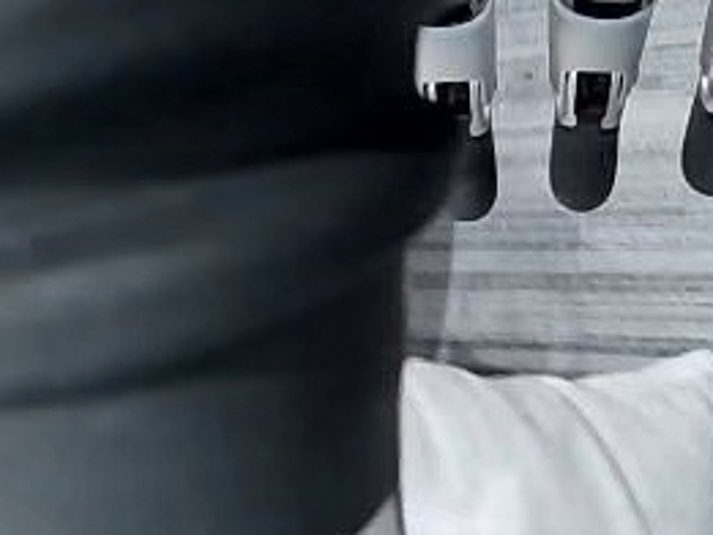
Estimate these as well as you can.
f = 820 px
<question>In the actual world, pixel (61, 492) is how far from pixel (372, 315)?</question>
<answer>1.1 in</answer>
<question>I'm wondering how far pixel (340, 427) is from pixel (539, 533).</question>
<answer>14.9 in</answer>
<question>What's the depth to pixel (372, 315)?</question>
<answer>2.8 in</answer>
<question>What's the z-distance of pixel (61, 492) from the camera?</question>
<answer>2.8 in</answer>
<question>Depth estimate for pixel (539, 533), please.</question>
<answer>16.5 in</answer>
